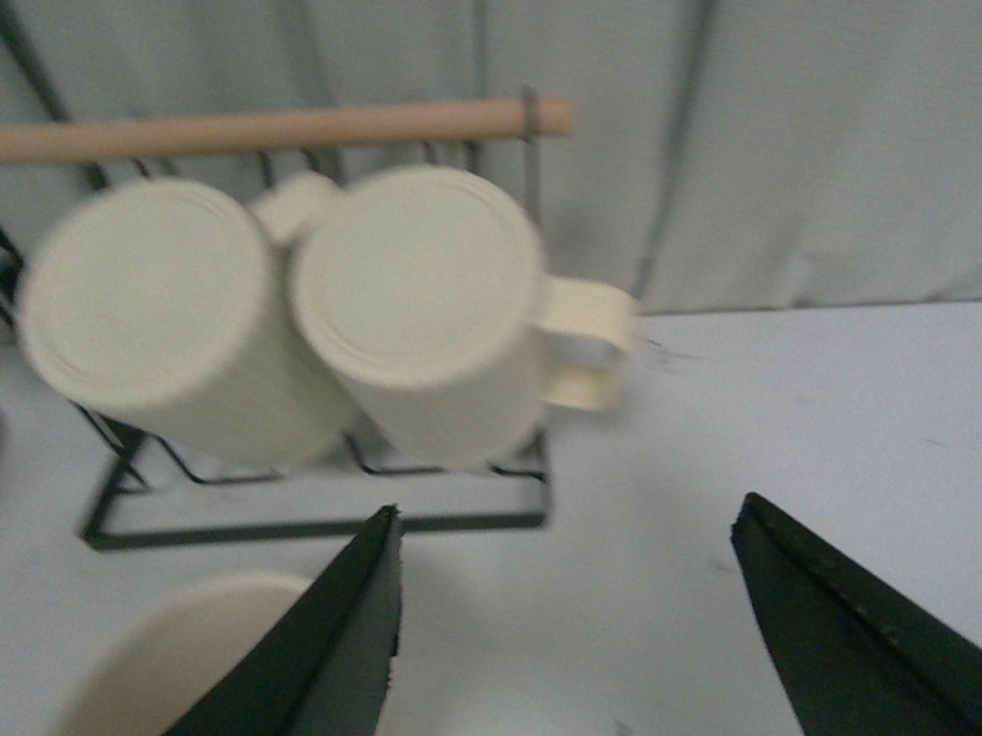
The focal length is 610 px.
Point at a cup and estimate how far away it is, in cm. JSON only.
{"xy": [424, 298], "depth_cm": 18.7}
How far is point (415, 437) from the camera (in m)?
0.221
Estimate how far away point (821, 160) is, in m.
0.301
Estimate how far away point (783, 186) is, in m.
0.313
